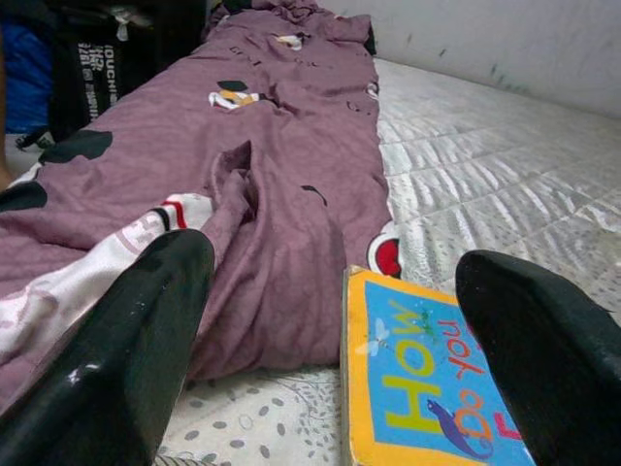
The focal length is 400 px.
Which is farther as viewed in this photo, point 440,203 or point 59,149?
point 440,203

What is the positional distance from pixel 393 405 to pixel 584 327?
21.9cm

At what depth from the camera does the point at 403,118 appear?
83.1 centimetres

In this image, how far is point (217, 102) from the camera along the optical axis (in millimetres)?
650

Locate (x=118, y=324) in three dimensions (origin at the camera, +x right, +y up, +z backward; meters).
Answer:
(-0.030, -0.015, -0.061)

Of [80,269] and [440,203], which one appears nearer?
[80,269]

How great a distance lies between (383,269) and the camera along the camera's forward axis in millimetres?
370

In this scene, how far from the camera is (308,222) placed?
30.3 centimetres

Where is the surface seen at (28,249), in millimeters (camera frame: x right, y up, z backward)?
(-206, -14, -287)

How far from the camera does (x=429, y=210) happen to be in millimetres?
529

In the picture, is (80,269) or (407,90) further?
(407,90)

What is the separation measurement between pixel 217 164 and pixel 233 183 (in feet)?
0.17

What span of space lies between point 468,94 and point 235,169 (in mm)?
1048

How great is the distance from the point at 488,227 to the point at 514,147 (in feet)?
1.34

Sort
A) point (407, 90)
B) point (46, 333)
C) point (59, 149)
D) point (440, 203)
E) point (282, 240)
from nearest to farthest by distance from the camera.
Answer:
point (46, 333) < point (282, 240) < point (59, 149) < point (440, 203) < point (407, 90)

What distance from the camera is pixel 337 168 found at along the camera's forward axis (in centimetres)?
50.2

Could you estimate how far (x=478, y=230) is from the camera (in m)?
0.51

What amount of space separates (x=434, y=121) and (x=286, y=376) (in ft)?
2.43

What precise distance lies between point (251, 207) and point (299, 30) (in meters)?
0.99

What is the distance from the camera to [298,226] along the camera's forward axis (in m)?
0.30

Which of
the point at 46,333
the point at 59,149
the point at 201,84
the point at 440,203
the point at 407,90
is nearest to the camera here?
the point at 46,333

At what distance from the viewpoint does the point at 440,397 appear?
272 mm

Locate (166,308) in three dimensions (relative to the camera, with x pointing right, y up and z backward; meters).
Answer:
(-0.026, -0.014, -0.071)
